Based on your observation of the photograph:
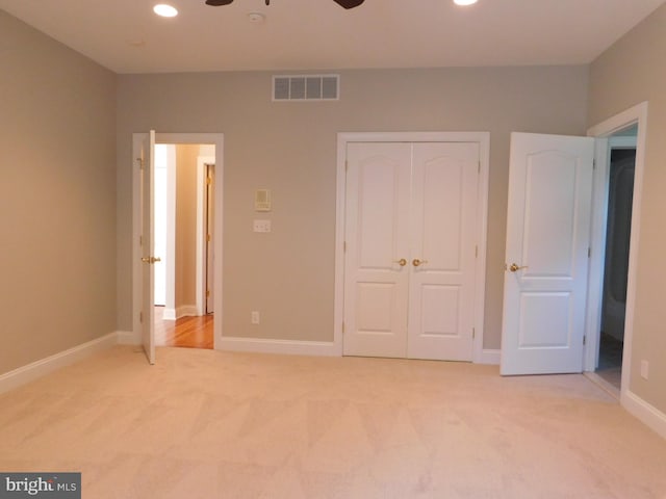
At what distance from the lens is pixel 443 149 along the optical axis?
12.7 ft

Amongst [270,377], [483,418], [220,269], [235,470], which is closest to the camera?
[235,470]

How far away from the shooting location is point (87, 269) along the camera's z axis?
3.91 meters

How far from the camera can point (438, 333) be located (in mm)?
3988

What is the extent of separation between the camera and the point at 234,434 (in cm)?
252

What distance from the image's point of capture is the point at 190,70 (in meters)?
4.06

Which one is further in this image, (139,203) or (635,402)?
(139,203)

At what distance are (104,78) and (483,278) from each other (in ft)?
13.5

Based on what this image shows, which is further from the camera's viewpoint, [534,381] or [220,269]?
[220,269]

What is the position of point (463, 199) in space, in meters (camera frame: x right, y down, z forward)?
(1.22, -0.47, 3.89)

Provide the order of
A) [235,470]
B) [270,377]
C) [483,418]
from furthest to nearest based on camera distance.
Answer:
[270,377]
[483,418]
[235,470]

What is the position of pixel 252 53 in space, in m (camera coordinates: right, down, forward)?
(-0.71, -1.72, 3.64)

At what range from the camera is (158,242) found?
6074mm

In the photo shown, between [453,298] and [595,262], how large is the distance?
1252mm

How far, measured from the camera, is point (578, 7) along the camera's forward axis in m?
2.78

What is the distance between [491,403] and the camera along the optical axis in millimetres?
3033

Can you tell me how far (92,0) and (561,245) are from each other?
13.2 ft

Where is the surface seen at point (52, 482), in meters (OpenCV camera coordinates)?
(-1.38, 1.15, 2.04)

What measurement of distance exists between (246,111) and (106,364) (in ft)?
8.78

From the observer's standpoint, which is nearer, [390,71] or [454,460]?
[454,460]

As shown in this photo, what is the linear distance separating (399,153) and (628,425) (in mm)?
2725

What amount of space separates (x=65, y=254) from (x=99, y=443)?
192 cm

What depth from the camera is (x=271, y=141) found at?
406 cm
